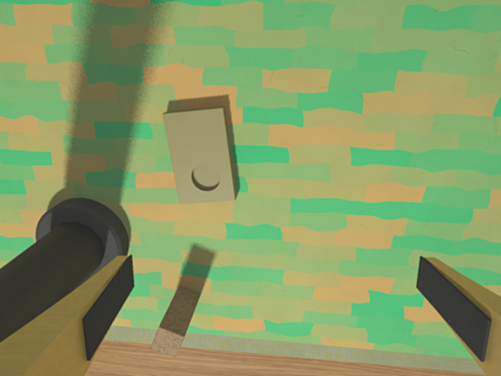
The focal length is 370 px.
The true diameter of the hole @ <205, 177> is 1 inch.
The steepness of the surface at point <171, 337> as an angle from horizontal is 0 degrees.
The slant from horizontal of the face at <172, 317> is 90 degrees.
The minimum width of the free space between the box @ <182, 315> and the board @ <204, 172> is 4 inches.
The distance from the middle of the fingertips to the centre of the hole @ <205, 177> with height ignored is 3 inches.
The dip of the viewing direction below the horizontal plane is 69 degrees.
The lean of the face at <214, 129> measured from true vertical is 90 degrees.
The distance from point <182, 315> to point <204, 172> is 5 inches.
